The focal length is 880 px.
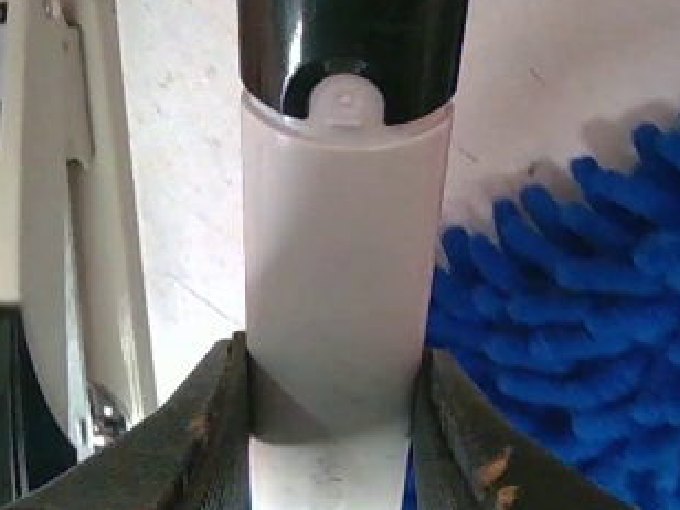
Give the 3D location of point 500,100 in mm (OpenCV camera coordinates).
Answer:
(40, -38, 217)

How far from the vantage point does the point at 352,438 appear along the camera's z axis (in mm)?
141

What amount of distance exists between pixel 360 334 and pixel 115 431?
17.1 cm

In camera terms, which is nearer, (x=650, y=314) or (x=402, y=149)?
(x=402, y=149)

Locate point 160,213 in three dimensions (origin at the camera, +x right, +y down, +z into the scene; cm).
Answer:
(-5.3, -1.2, 26.1)

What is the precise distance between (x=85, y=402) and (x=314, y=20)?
19.3cm

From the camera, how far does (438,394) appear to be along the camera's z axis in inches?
4.72

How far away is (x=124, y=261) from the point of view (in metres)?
0.262

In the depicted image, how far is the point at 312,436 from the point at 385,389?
0.015 meters

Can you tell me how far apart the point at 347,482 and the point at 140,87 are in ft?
0.489

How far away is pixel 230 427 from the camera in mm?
104

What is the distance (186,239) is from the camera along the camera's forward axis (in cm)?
25.9

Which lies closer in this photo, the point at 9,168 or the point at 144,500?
the point at 144,500

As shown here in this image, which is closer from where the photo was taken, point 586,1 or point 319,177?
point 319,177

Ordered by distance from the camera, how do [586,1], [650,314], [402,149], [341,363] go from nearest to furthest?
[402,149] < [341,363] < [650,314] < [586,1]

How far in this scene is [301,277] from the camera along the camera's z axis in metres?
0.121

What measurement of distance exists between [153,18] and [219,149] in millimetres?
41

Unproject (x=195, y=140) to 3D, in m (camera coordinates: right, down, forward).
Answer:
(-0.041, -0.033, 0.251)

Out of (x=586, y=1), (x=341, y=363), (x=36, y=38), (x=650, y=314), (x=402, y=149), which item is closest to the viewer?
(x=402, y=149)

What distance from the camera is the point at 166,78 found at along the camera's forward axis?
9.83 inches

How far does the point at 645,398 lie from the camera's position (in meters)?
0.183

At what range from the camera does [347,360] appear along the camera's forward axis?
130 mm

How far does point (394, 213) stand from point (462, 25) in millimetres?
25
